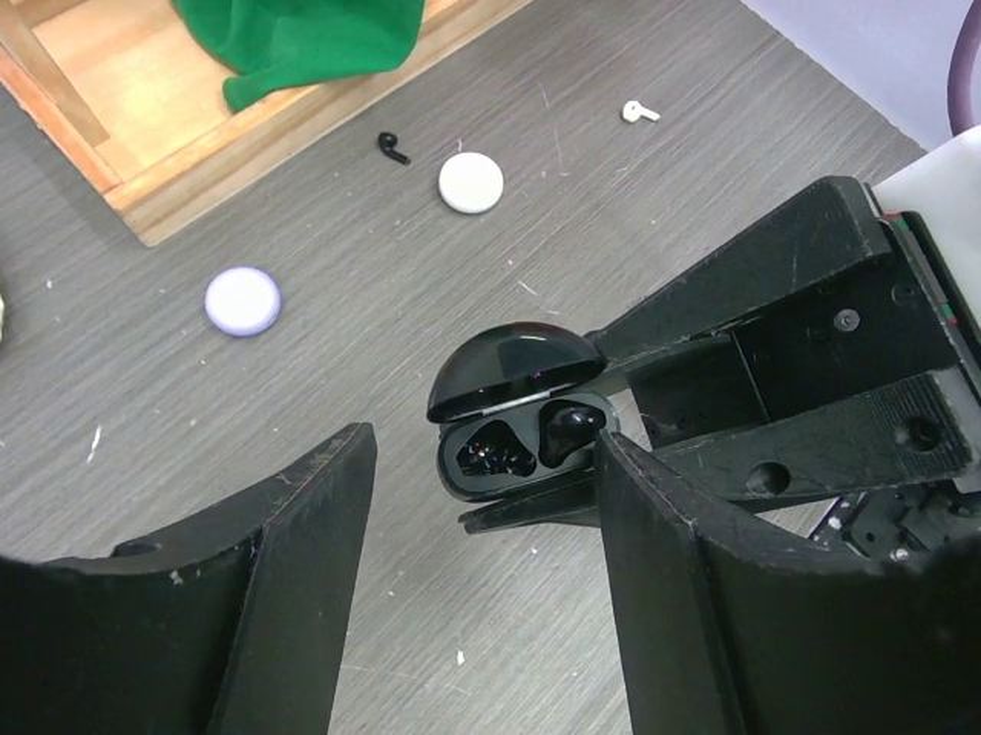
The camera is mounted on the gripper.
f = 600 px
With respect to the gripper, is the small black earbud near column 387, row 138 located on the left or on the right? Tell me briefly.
Left, judging by the image.
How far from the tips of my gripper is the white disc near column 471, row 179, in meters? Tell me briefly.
0.349 m, roughly.
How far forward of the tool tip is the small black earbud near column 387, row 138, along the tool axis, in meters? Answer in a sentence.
That'd be 0.358 m.
